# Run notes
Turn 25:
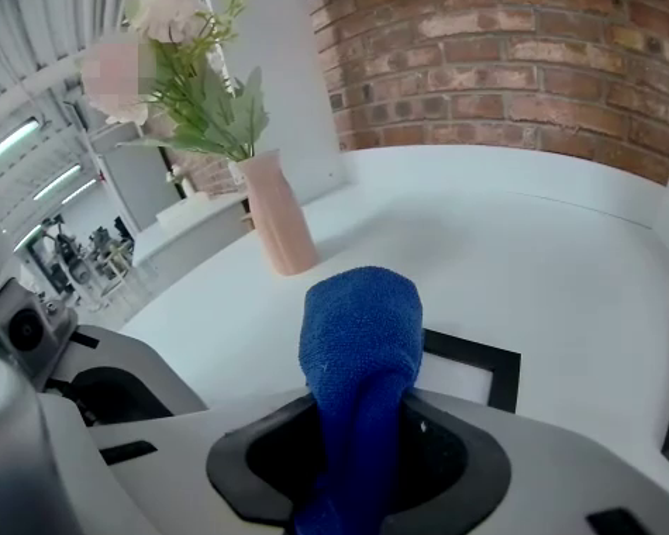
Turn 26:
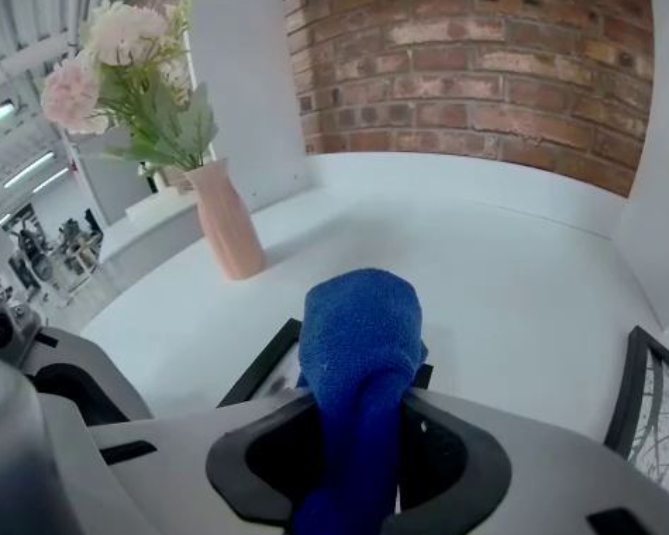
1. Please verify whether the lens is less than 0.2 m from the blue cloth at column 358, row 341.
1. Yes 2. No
1
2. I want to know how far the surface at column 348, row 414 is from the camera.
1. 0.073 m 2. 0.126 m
1
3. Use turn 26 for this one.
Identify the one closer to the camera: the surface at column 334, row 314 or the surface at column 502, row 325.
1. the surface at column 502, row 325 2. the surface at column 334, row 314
2
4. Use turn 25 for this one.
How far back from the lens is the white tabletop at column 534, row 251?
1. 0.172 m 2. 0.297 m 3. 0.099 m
1
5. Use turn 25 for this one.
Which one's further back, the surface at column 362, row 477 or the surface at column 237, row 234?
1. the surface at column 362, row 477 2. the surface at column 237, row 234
2
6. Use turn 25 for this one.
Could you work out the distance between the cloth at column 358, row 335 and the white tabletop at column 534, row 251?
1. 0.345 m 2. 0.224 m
2
